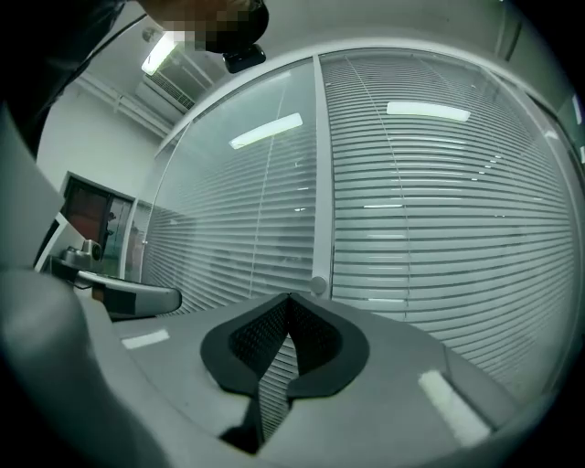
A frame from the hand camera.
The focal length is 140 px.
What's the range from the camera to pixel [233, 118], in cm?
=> 53.7 centimetres.
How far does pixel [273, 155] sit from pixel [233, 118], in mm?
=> 446 millimetres.
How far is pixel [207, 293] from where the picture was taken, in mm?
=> 368 millimetres.
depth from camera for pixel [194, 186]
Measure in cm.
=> 51.4 centimetres.
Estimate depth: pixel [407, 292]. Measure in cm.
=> 18.7 centimetres.
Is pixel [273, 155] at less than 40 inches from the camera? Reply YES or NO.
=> YES.
